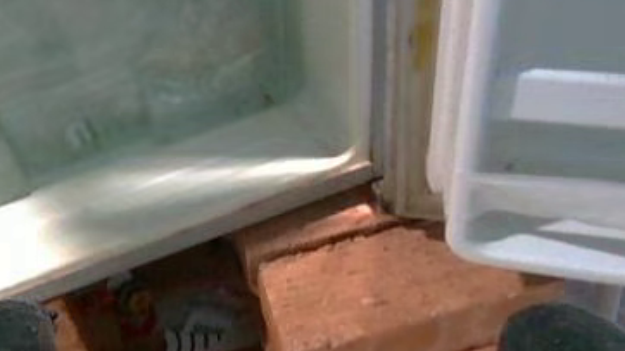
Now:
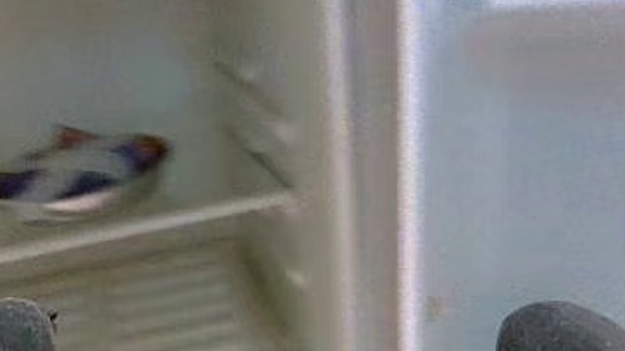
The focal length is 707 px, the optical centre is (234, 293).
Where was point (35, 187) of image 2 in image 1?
out of view
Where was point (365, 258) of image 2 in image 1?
out of view
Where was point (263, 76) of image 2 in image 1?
out of view
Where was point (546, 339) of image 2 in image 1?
on the gripper
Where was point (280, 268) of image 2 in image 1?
out of view
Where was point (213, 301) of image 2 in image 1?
out of view
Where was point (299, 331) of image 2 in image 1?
out of view
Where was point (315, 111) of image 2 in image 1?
out of view
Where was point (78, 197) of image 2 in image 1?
out of view
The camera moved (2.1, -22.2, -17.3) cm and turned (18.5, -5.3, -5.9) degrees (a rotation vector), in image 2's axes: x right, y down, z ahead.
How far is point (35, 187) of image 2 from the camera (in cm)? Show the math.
In image 1: out of view, so can't triangulate
Estimated depth: about 56.6 cm
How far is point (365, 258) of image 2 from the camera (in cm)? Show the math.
In image 1: out of view, so can't triangulate
Estimated depth: about 46.2 cm
